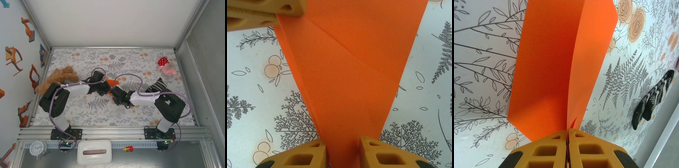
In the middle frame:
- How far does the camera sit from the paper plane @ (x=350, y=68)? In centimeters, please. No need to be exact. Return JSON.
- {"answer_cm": 9}
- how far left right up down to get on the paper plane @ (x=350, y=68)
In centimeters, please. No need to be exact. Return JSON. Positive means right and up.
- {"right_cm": 0, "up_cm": 4}
